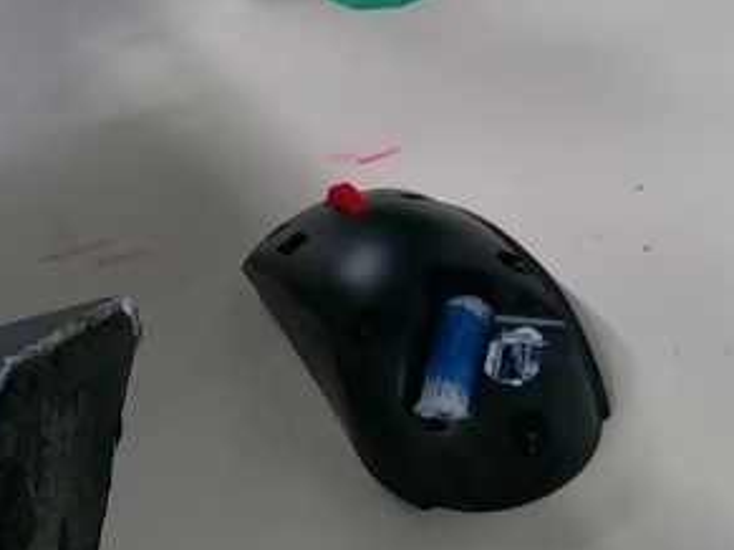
Before I do anything, I need to know how wide the glossy black mouse cover at x=356, y=276 is. (in millimeters) Roughly is fine. Leave out the unit.
58

Give me the range from the camera to the glossy black mouse cover at x=356, y=276. (in millimeters) Roughly is fine. Leave out the unit.
233

Find the distance between the blue-and-white battery at x=467, y=319 and the camera. (in millimeters) Roughly is fine. Leave out the unit.
218

